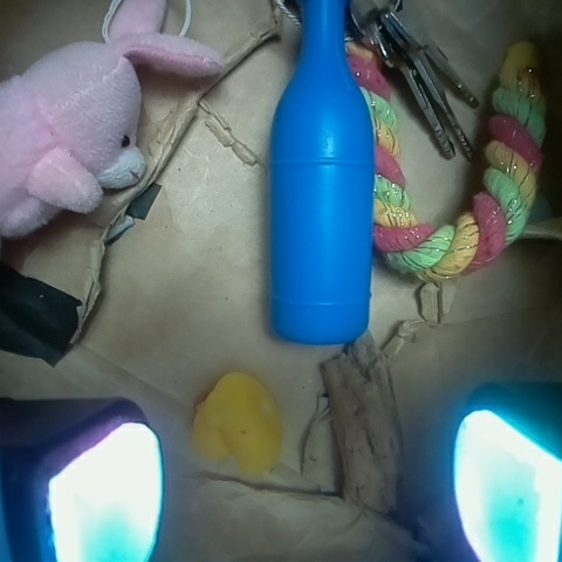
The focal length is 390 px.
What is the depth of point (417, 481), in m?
0.150
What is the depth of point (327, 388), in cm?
14.4
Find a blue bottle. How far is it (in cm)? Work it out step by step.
Location: (323, 134)
Edge pixels: (269, 172), (372, 172)
Apparent size = 372 - 269 = 103 px
Actual size ≈ 3.1 cm
Distance = focal length * actual size / apparent size = 390 * 3.1 / 103 = 11.7 cm
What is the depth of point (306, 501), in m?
0.143
